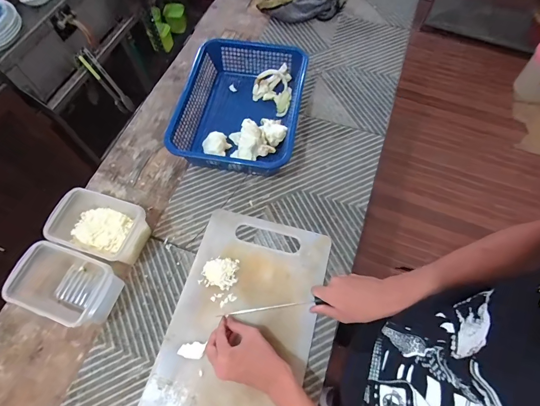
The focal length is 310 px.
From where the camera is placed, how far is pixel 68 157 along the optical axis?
123.8 cm

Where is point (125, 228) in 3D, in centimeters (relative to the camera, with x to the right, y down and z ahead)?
(-27.5, 4.9, 59.7)

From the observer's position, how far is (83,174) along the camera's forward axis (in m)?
1.298

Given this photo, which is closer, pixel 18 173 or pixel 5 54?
pixel 5 54

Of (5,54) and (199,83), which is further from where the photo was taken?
(5,54)

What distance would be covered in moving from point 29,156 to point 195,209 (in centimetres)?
86.5

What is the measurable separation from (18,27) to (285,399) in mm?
1302

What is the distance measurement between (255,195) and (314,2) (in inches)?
23.36

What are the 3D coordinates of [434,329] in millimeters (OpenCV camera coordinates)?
(211, 163, 402)

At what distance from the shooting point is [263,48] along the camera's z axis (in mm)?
739

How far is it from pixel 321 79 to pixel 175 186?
0.456 metres

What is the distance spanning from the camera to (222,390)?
515 mm

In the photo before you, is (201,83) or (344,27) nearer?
(201,83)

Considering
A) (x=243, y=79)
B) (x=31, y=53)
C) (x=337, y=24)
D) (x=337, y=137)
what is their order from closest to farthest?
1. (x=337, y=137)
2. (x=243, y=79)
3. (x=337, y=24)
4. (x=31, y=53)

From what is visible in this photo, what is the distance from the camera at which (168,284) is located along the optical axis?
1.944 ft

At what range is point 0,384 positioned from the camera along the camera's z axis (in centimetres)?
53.2

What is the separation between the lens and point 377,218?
165.9 cm

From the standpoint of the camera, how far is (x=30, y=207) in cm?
115.2

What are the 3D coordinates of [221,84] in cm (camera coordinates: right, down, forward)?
(-12.3, -30.2, 79.8)

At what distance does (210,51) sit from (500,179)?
1.818 metres

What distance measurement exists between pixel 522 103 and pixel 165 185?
2.367m

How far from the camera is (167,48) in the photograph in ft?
4.970

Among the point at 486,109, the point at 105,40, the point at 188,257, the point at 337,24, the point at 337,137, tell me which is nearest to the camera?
the point at 188,257
